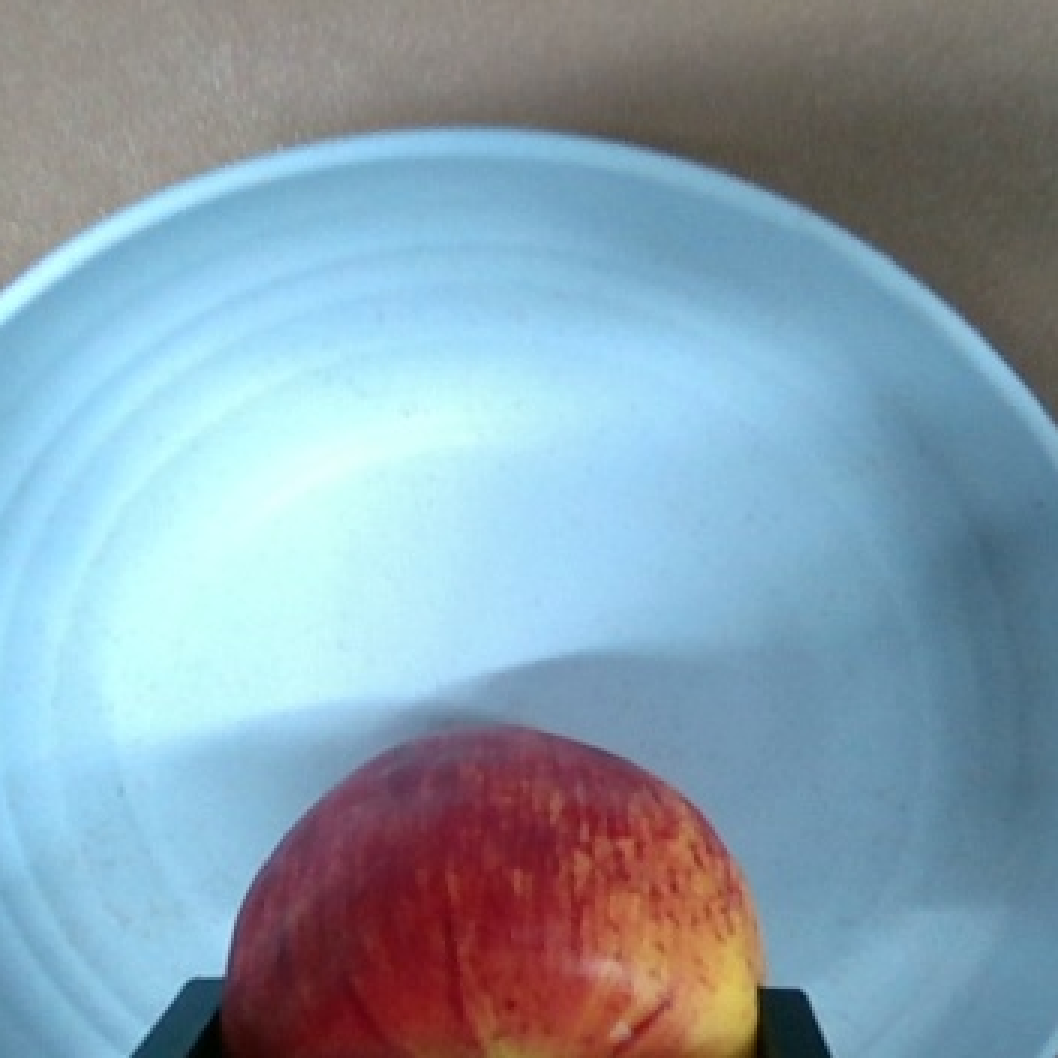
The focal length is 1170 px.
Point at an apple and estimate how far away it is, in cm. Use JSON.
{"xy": [494, 1026], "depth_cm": 13.0}
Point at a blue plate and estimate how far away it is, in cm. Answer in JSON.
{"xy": [52, 596], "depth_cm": 17.9}
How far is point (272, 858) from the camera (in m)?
0.15
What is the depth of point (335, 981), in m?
0.13
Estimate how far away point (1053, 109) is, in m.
0.16
